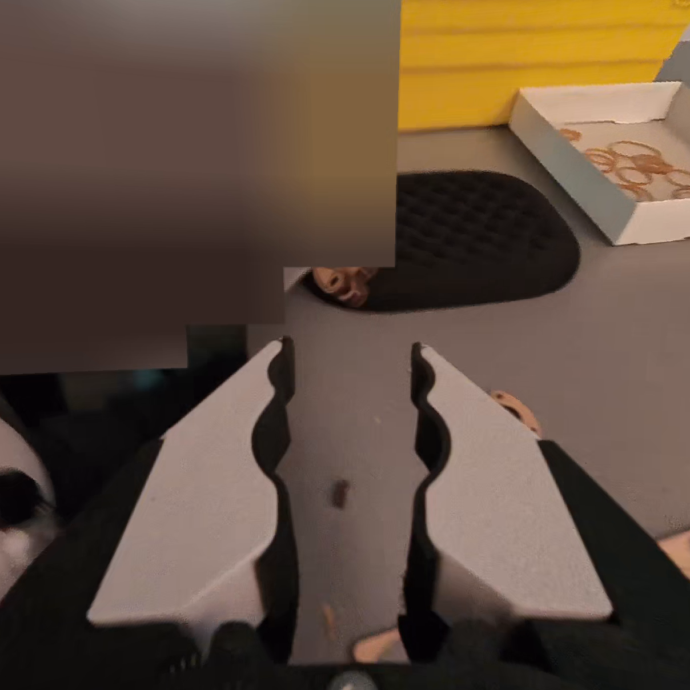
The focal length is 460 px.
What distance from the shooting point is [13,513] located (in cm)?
24.3

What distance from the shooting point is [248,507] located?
0.08 meters

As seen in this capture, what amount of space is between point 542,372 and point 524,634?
207mm

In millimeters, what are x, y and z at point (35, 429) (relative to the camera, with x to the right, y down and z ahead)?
(-241, 68, 363)

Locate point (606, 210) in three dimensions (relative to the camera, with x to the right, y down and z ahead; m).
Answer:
(0.186, -0.093, 0.328)

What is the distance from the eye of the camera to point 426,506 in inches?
2.97

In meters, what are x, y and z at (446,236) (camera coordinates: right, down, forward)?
(0.065, -0.066, 0.295)

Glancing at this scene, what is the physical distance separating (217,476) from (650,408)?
0.769 feet

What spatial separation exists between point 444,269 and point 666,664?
0.775ft

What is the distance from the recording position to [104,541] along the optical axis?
0.07m

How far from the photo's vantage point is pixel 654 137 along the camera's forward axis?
1.439 ft

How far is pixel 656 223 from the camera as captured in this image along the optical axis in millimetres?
314

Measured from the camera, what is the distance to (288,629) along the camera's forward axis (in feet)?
0.53

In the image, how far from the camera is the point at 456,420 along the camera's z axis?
0.317ft

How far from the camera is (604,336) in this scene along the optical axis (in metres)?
0.27
